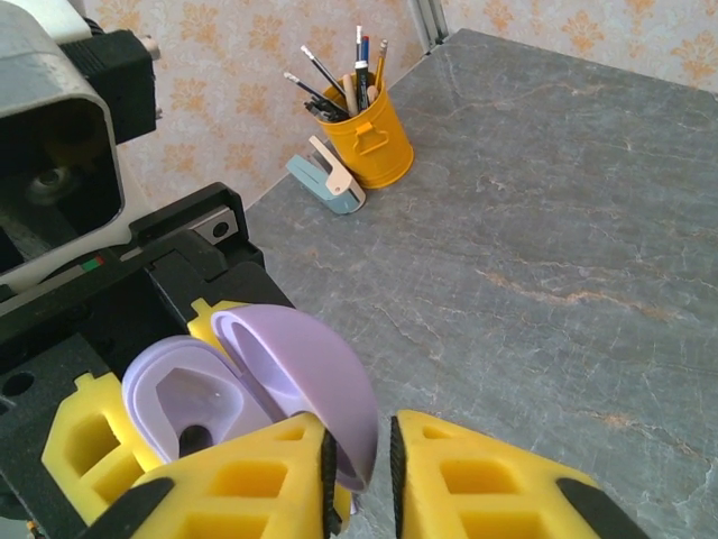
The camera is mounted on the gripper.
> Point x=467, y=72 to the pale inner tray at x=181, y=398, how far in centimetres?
67.3 cm.
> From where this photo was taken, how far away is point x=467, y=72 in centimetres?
65.1 cm.
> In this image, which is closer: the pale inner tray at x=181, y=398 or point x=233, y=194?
The pale inner tray at x=181, y=398.
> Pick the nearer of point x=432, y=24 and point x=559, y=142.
Point x=559, y=142.
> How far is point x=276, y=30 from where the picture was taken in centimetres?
64.1 cm.
